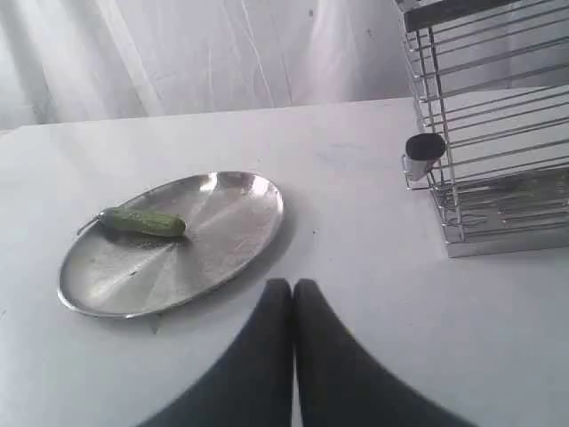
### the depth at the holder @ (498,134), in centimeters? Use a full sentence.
Looking through the camera, the holder @ (498,134) is about 58.5 cm away.

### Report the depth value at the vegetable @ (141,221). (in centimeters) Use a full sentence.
Looking through the camera, the vegetable @ (141,221) is about 54.4 cm away.

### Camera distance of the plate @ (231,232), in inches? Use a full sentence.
The plate @ (231,232) lies at roughly 20.1 in from the camera.

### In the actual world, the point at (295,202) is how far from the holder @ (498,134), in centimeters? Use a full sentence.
Going straight from the point at (295,202) to the holder @ (498,134) covers 28.5 cm.

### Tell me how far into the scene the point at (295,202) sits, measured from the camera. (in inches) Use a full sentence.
Seen from the camera, the point at (295,202) lies at a depth of 21.7 in.

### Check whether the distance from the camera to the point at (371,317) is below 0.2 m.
no

